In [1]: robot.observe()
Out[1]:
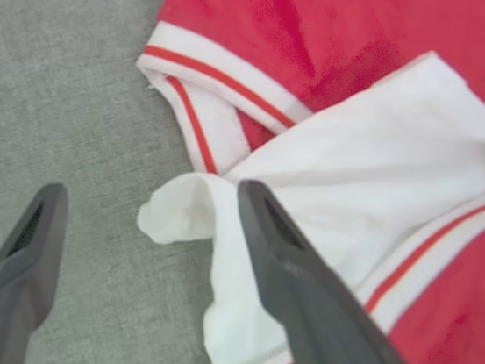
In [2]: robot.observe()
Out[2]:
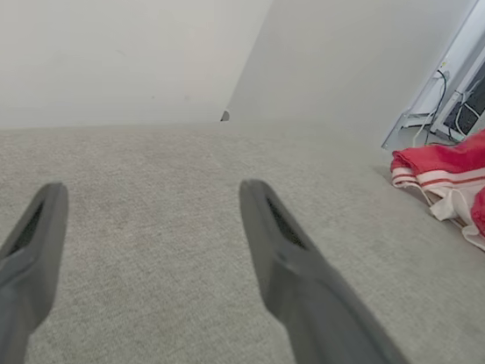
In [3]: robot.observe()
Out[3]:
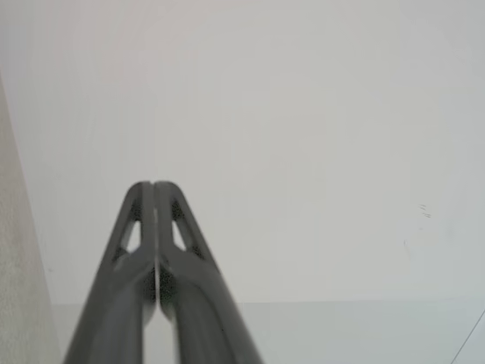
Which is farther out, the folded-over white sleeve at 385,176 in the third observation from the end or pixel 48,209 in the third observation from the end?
folded-over white sleeve at 385,176 in the third observation from the end
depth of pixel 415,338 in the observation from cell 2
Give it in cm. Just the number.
27.3
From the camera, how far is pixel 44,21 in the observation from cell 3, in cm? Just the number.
49.4
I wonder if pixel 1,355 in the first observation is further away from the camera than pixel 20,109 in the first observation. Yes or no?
no
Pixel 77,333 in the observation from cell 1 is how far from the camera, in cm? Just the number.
17.7
